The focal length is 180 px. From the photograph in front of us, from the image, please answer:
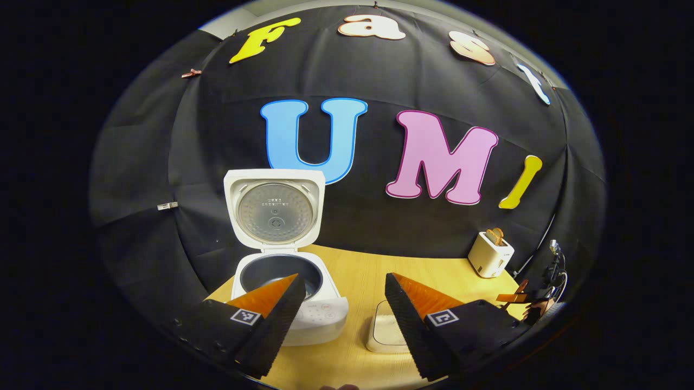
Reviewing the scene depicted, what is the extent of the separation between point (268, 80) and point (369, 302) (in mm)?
869

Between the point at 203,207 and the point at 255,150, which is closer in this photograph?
the point at 255,150

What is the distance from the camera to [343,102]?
0.412 m

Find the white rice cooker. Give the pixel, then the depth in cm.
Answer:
(316,316), 22.0 cm

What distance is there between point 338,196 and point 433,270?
52.9 cm

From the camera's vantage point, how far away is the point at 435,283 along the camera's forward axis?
53.5 cm

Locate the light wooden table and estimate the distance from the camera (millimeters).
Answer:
(358,270), 610 millimeters

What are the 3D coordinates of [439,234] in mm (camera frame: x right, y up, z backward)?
(376, -155, -609)

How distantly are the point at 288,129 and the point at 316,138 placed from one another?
0.097m

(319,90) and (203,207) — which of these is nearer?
(319,90)

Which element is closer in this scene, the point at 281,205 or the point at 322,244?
the point at 281,205

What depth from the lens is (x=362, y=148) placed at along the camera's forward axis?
0.474 meters

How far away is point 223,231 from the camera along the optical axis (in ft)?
2.163

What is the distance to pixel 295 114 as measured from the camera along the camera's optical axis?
43.9cm

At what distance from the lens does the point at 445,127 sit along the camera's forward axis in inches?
15.83

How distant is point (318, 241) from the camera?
696mm

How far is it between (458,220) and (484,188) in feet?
0.576

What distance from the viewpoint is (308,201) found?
40.7 cm

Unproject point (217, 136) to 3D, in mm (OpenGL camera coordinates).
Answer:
(-489, 275, -487)
